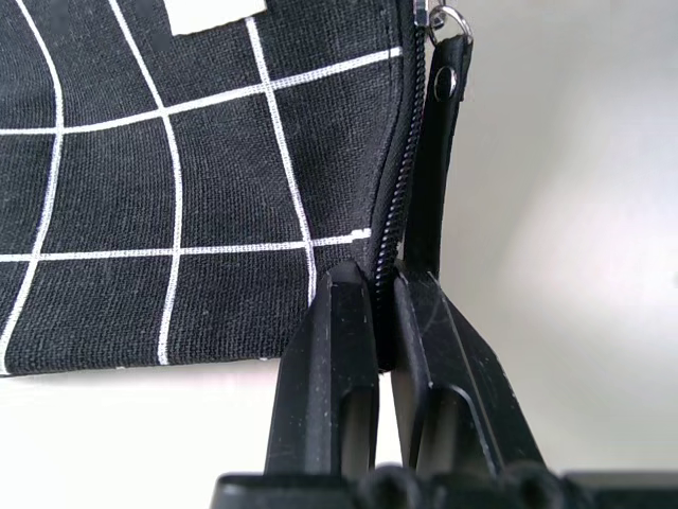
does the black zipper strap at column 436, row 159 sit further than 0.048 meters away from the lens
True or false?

True

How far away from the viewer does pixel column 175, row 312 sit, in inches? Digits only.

4

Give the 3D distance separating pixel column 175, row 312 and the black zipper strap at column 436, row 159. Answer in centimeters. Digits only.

7

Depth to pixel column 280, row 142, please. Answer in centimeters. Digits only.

11

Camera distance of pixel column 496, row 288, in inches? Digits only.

5

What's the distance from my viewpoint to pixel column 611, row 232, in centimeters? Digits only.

13

